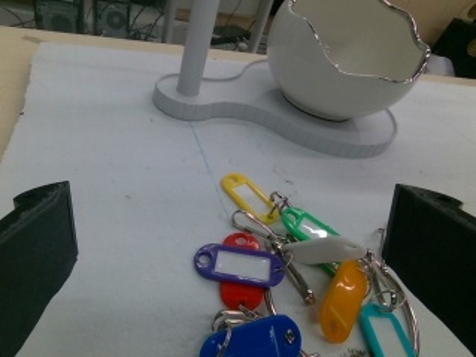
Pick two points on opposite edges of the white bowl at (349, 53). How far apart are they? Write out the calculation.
Physical span ≈ 13.0 cm
Edges: (269, 59), (426, 59)
Apparent span = 426 − 269 = 157 px
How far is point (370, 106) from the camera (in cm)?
26.8
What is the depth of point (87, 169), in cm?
21.1
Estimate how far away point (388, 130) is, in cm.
31.5
